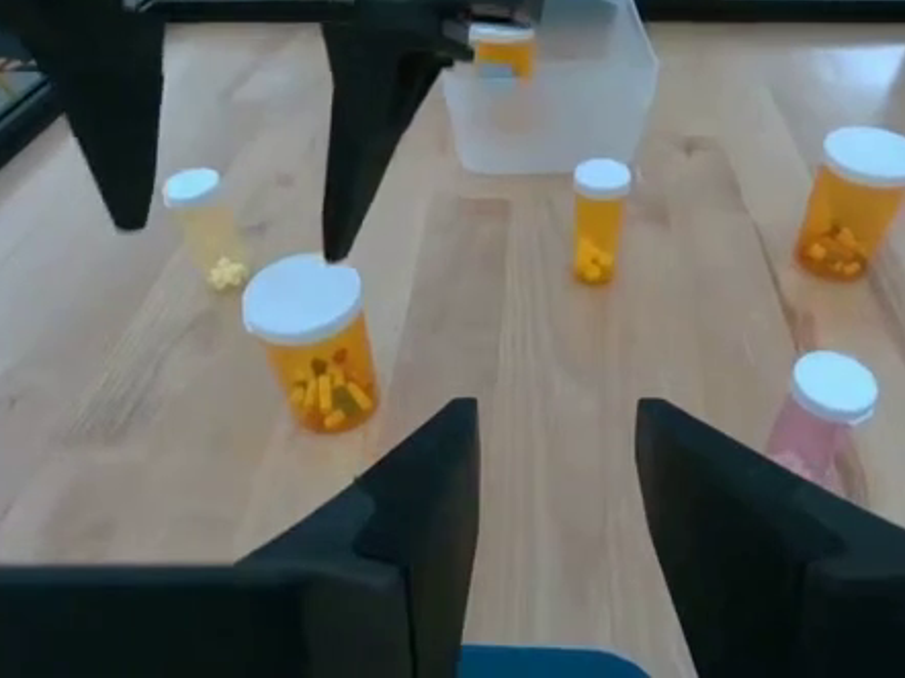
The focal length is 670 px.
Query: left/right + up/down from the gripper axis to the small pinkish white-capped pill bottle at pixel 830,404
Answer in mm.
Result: 96 mm right / 44 mm down
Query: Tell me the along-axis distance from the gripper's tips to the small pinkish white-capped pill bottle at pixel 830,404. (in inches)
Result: 3.7 in
